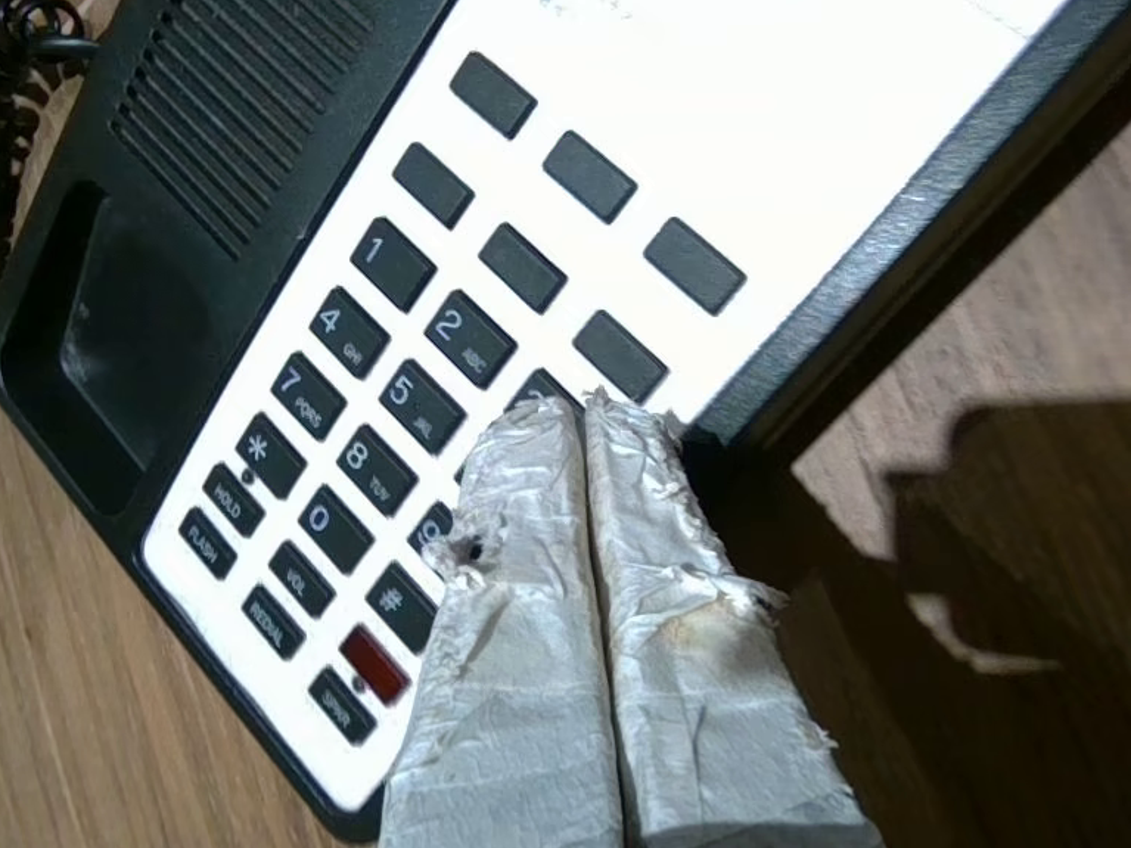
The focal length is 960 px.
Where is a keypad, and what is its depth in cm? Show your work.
Location: (474, 344)
Edge pixels: (439, 309), (500, 369)
Apparent span = √((500 − 439)² + (369 − 309)²) = 86 px
Real span ≈ 1.6 cm
Depth = focal length × real span / apparent span = 960 × 1.6 / 86 = 17.9 cm
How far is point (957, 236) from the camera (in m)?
0.13
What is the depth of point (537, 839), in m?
0.07
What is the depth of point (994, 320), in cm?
16.0
